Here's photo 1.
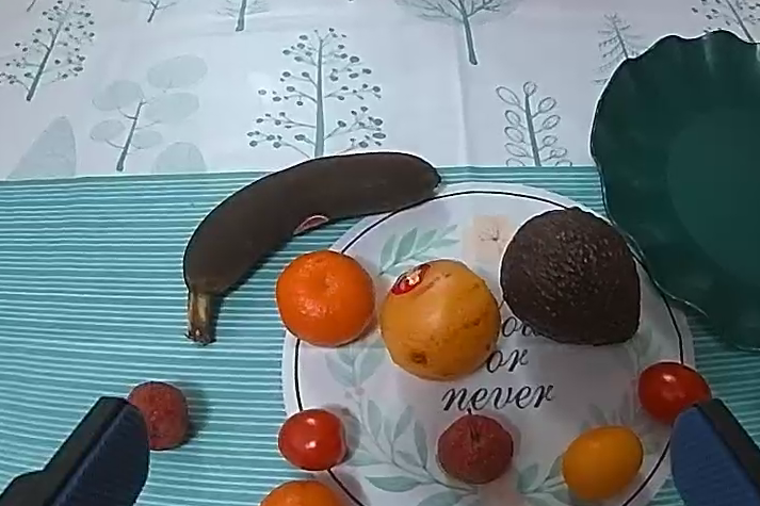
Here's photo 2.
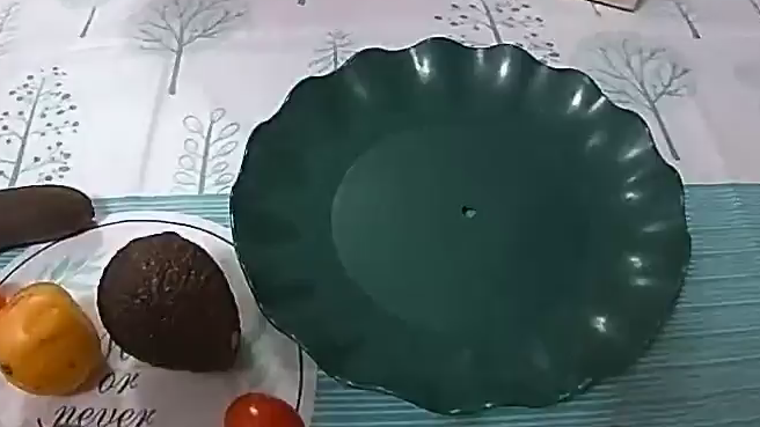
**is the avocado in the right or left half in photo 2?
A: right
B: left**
B: left

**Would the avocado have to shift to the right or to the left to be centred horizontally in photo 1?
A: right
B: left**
B: left

